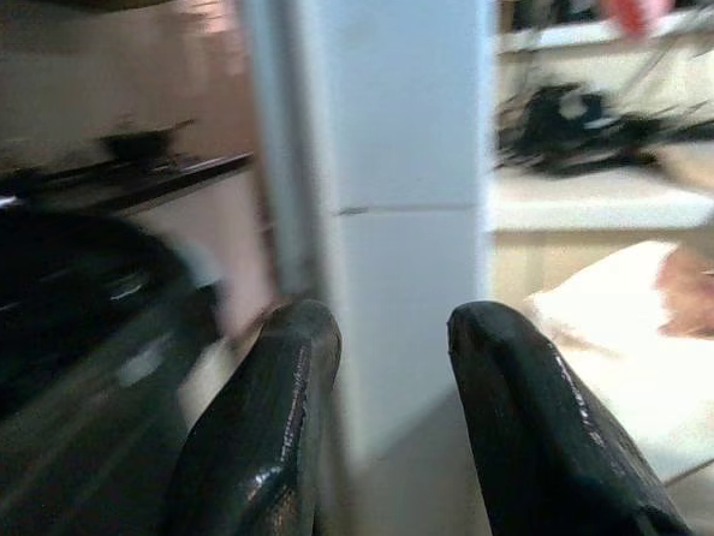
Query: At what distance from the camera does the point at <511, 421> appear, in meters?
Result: 0.068
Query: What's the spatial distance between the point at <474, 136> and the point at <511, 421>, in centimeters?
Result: 33.6
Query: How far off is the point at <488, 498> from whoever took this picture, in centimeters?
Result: 7.7
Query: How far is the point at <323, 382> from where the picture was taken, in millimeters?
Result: 78
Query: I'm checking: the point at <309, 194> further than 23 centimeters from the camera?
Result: Yes
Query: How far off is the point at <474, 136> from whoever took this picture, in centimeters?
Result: 37.4
